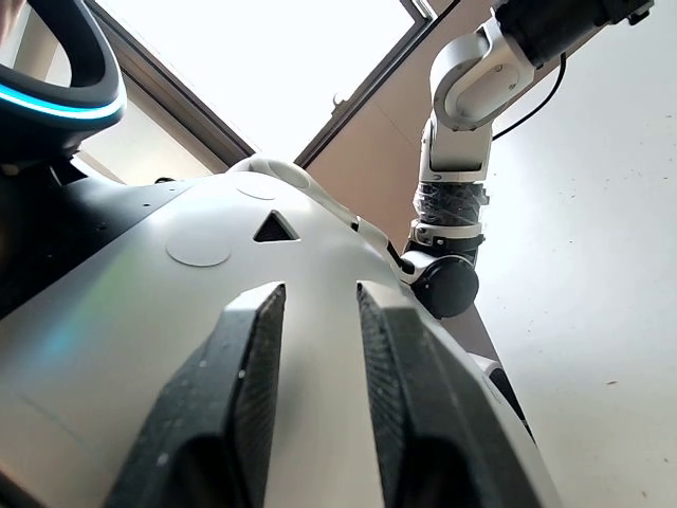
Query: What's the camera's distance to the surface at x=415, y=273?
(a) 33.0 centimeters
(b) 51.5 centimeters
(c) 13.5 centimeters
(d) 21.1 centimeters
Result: a
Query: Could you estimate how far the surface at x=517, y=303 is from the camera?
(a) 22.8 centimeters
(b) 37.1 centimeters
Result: b
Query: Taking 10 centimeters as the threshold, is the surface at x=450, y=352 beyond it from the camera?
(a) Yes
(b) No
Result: b
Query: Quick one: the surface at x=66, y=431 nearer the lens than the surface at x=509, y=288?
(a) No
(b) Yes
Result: b
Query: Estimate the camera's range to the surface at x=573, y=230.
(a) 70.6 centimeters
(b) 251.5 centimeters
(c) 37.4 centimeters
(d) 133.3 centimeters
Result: c
